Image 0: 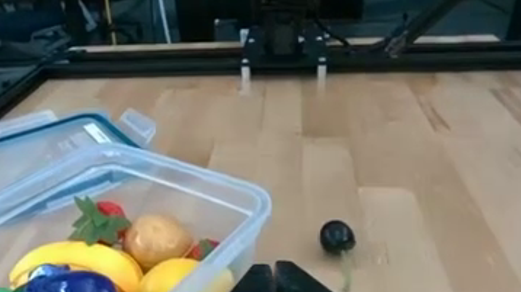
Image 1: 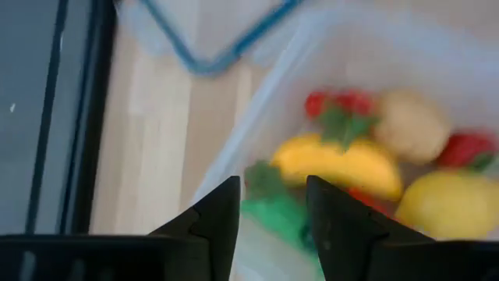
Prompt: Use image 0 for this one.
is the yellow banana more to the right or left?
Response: left

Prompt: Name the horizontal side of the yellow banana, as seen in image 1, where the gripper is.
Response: left

